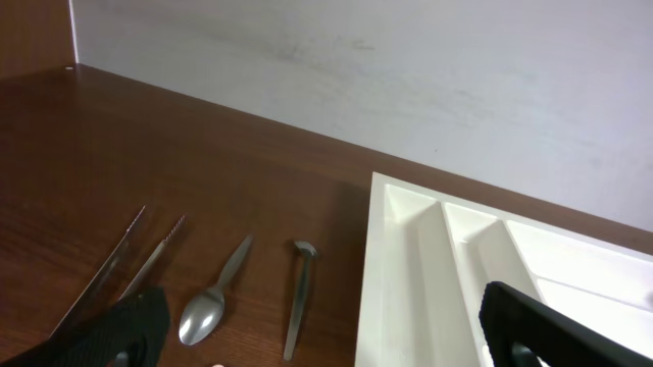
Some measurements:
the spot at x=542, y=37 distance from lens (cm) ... 50.1
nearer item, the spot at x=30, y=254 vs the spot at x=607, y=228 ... spot at x=30, y=254
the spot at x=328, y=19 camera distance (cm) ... 53.2
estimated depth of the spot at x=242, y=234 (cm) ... 35.3
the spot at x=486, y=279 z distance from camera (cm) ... 38.8
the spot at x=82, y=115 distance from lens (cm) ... 47.0
